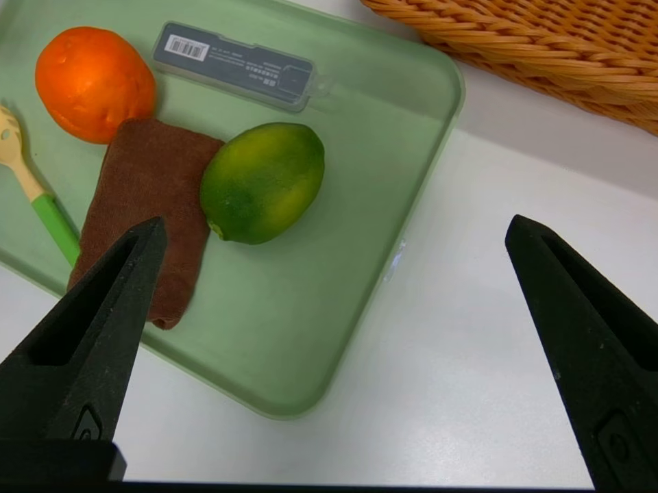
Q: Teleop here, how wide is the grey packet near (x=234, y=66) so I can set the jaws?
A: 3.7 centimetres.
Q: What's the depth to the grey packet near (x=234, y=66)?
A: 32.1 centimetres.
